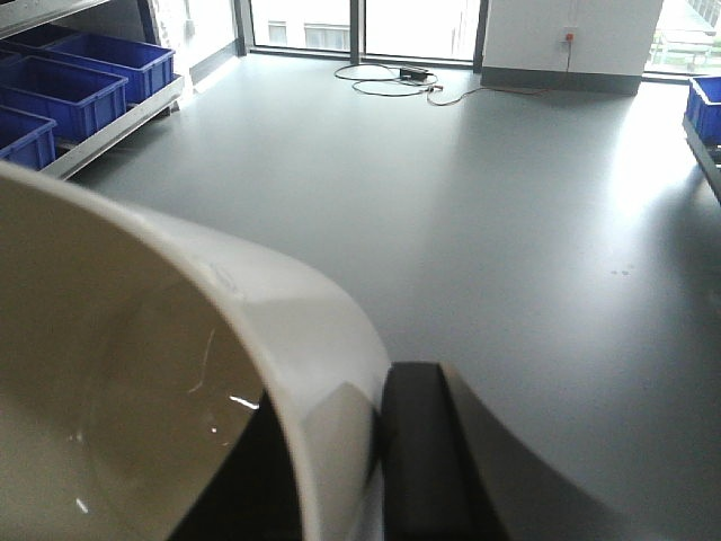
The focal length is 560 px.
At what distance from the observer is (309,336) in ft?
0.32

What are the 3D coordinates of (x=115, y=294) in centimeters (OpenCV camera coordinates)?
(-7.2, 1.3, 16.5)

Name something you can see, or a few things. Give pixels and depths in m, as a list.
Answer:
- white bin [148, 373]: 0.171 m

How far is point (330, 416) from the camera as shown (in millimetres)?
87

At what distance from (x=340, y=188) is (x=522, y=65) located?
5.269 ft

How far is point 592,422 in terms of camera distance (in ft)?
4.31

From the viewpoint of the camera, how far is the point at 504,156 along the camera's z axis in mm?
2535

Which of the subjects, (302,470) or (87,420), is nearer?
(302,470)

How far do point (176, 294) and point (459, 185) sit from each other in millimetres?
2208

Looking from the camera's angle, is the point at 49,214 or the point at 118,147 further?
the point at 118,147

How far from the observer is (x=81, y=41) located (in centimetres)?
273.9

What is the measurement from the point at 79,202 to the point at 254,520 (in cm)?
7.2

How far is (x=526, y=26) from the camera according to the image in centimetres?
312.3

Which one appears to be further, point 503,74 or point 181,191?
point 503,74

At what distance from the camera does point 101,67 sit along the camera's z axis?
2443 millimetres

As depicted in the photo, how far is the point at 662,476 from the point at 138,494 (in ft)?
4.32

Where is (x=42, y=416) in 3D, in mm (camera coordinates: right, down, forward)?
(-92, 48, 163)

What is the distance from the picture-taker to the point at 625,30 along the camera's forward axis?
3.00m
